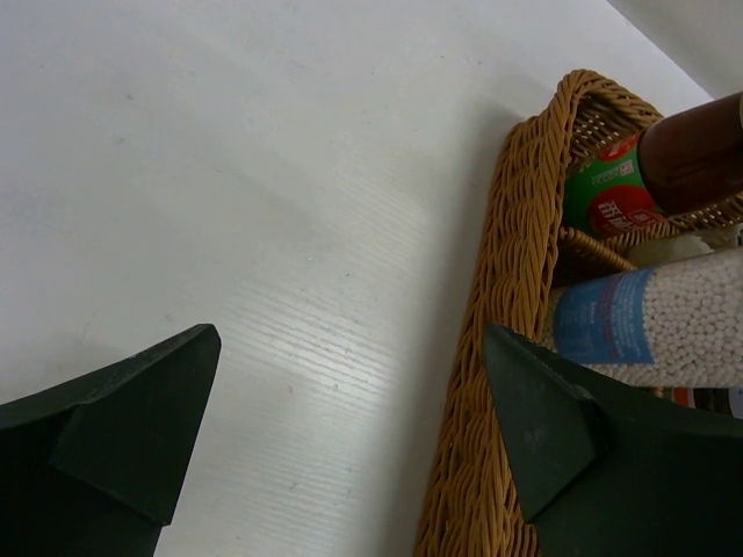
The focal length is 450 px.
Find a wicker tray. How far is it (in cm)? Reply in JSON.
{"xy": [470, 516], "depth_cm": 20.3}
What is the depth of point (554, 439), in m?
0.095
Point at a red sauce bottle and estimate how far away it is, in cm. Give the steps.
Position in the image: (679, 167)
Edges: (644, 131), (673, 215)
Size in the image = √((673 - 644)² + (215 - 131)²) = 89 px
True size ≈ 4.7 cm
Distance = focal length × true size / size in the image = 450 × 4.7 / 89 = 23.8 cm
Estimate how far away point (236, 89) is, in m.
0.245
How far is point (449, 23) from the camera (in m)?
0.327
